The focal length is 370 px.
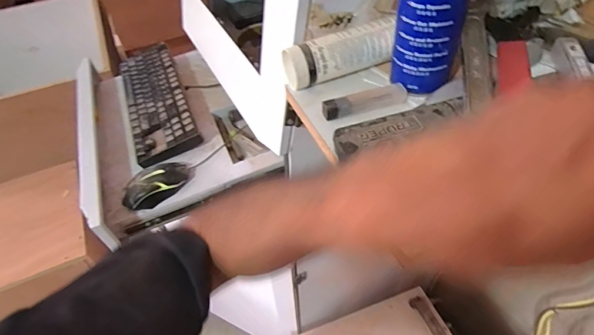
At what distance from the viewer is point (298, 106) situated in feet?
1.397

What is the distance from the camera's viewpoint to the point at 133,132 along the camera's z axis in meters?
0.669

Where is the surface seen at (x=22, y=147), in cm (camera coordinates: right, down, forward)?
(-98.3, -7.1, 125.6)

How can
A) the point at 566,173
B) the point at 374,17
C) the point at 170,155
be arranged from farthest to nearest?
1. the point at 170,155
2. the point at 374,17
3. the point at 566,173

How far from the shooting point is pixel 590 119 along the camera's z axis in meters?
0.134

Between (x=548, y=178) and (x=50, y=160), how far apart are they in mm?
1583

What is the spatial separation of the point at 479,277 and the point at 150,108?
1010 mm

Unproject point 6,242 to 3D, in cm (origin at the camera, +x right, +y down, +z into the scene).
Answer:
(-88.9, 23.0, 106.0)

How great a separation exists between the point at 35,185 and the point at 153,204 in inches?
32.57

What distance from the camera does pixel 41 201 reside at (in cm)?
110.9

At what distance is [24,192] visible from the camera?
111.9cm

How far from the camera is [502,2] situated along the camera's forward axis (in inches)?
19.24

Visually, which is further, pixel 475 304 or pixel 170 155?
pixel 475 304

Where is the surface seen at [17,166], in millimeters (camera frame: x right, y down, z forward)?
(-1037, -2, 1300)

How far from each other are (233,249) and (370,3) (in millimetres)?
329

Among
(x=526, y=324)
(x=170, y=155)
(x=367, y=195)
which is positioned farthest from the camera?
(x=526, y=324)

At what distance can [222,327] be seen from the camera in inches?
55.95

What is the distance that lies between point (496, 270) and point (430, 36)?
922 millimetres

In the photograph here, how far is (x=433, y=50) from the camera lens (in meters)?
0.372

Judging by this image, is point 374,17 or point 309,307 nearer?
point 374,17

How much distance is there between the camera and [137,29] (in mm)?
1334

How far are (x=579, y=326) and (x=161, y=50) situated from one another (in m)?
1.143

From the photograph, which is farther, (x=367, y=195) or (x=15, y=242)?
(x=15, y=242)
